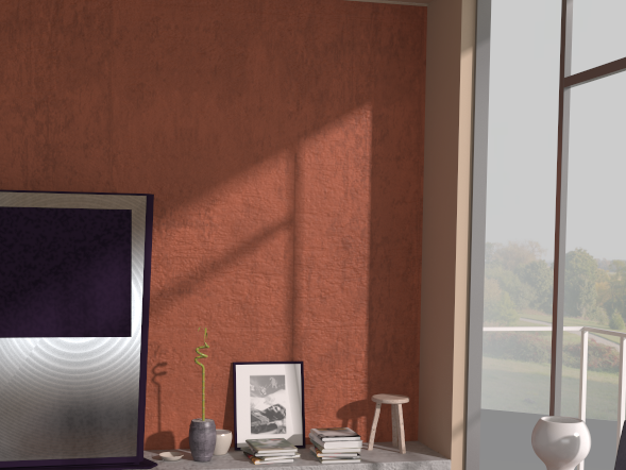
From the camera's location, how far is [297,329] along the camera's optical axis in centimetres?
607

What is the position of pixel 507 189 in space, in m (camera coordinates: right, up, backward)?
(4.64, 1.07, -22.71)

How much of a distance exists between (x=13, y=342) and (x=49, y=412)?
0.44 metres

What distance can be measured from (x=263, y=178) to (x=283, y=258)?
0.53 meters

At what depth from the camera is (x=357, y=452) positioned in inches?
231

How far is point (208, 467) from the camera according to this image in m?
5.40

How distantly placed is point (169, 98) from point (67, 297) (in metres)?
1.42

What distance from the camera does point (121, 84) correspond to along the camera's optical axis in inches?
229

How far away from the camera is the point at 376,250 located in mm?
6204

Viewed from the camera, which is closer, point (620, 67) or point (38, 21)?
point (620, 67)

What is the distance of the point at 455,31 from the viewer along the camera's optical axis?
583 centimetres

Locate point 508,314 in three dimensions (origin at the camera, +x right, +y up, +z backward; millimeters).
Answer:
(4696, -1906, -22627)

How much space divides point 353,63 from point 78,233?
2.10 meters

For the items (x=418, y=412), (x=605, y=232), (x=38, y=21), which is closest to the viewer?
(x=38, y=21)

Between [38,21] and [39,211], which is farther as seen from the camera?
[38,21]

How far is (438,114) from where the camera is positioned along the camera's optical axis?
6061 millimetres

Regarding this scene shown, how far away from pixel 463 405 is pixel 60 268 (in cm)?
254

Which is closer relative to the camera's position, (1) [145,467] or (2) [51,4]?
(1) [145,467]

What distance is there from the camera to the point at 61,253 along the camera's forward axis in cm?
532

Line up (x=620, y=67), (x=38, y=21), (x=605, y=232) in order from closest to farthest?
(x=620, y=67)
(x=38, y=21)
(x=605, y=232)

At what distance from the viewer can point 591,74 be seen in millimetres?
4542

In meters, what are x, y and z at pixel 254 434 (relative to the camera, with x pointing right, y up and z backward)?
(-0.37, -1.26, -5.90)

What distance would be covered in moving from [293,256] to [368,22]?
159 cm
